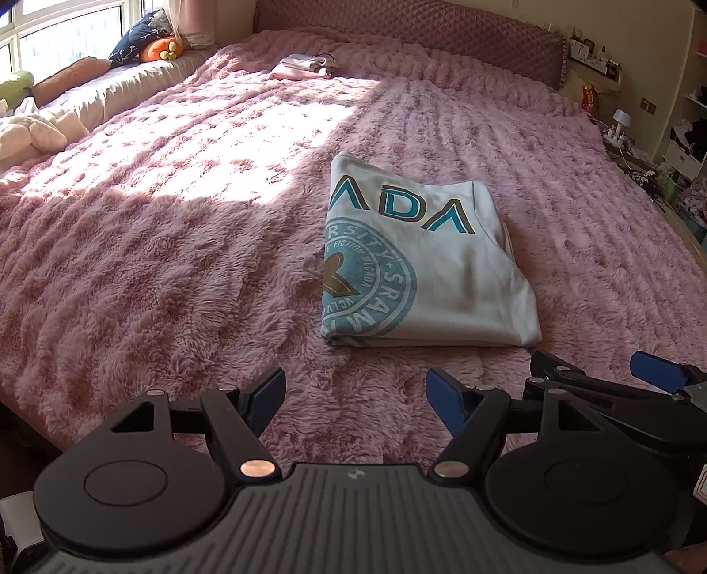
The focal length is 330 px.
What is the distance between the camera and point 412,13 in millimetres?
1463

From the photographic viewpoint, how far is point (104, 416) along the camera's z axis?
237 mm

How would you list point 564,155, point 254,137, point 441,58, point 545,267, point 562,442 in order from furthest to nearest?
point 441,58, point 564,155, point 254,137, point 545,267, point 562,442

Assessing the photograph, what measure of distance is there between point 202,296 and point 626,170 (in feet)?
5.75

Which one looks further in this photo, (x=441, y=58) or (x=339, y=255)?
(x=441, y=58)

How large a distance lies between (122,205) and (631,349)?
84.0 centimetres

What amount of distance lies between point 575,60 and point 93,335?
102.77 inches

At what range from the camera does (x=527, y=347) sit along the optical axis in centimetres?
34.7

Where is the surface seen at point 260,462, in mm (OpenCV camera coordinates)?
(-20, 36, 63)

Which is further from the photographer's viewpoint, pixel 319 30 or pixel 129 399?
pixel 319 30

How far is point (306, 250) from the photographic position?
42.7cm

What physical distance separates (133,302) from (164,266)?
0.07 metres

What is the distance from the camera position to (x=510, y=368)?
327mm

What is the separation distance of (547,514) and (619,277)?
594mm

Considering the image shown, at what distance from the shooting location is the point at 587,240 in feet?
1.65

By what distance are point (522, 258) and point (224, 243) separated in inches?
16.87

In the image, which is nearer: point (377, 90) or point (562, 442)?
point (562, 442)

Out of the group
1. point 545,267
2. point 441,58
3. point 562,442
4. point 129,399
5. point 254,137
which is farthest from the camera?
point 441,58

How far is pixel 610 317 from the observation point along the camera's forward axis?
0.39 m

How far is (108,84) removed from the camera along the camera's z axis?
822mm

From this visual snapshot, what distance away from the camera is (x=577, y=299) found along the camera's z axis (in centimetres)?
40.6

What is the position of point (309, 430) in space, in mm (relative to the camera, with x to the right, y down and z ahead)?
(-40, 118, 270)

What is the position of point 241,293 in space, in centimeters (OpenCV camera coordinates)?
(-13.0, -0.2, 36.2)
